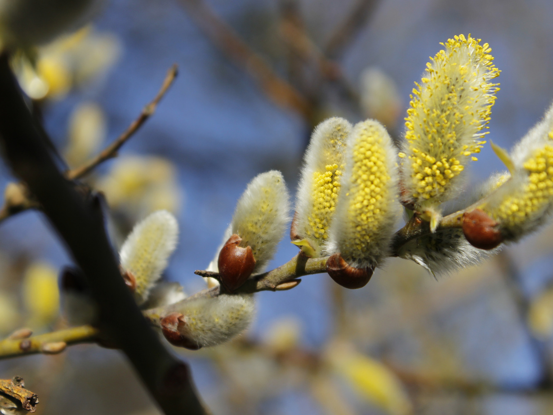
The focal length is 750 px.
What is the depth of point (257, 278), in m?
0.125
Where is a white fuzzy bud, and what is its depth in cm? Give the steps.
Location: (367, 198)
Edges: (358, 266), (376, 121)
Size in pixels = sqrt((376 - 358)**2 + (266 - 121)**2) = 146 px
True size ~ 2.1 cm
Depth = focal length * true size / size in pixels = 750 * 2.1 / 146 = 10.8 cm
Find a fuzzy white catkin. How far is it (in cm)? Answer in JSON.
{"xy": [545, 166], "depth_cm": 10.3}
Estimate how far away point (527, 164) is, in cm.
10.4
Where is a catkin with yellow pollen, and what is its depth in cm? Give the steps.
Location: (446, 121)
Edges: (419, 209), (472, 37)
Size in pixels = sqrt((472 - 419)**2 + (209 - 37)**2) = 180 px
True size ~ 2.6 cm
Depth = focal length * true size / size in pixels = 750 * 2.6 / 180 = 10.8 cm
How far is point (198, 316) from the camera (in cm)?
12.3
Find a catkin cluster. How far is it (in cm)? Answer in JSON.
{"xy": [378, 198], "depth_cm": 10.7}
